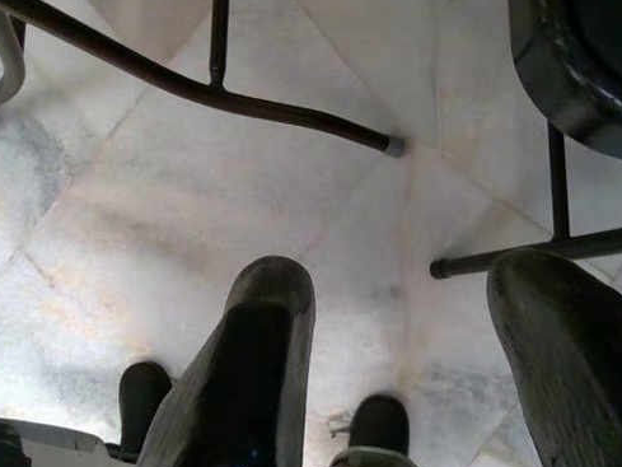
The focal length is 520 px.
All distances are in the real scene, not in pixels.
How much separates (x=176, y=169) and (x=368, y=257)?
11.17 inches

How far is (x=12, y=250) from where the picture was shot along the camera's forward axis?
2.375ft

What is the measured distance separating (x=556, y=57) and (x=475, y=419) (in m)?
0.483

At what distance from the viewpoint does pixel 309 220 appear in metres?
0.670

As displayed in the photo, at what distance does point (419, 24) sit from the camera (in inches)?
27.13

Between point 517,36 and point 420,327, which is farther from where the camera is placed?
point 420,327

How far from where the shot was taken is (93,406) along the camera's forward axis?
671 mm

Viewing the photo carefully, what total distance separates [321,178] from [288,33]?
20.9 cm

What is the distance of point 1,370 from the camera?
69.9 cm

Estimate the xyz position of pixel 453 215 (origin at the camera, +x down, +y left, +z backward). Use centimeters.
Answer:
(-2.2, -18.1, -64.5)

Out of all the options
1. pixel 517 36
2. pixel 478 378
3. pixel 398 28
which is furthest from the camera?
pixel 398 28

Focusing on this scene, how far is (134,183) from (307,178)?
23.7cm

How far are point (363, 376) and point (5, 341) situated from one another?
19.11 inches

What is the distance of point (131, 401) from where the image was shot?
2.029 ft

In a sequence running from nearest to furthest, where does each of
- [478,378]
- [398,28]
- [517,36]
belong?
[517,36] < [478,378] < [398,28]

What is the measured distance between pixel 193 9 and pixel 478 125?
423mm

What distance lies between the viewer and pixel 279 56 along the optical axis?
2.327ft

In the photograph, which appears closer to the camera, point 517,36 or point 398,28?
point 517,36

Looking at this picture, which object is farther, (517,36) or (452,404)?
(452,404)

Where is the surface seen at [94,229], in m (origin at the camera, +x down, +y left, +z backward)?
(-0.004, 0.293, -0.708)

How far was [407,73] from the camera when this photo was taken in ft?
2.236

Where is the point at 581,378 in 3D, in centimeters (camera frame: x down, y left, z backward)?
(1.9, -3.6, -6.5)

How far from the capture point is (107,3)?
0.759 meters
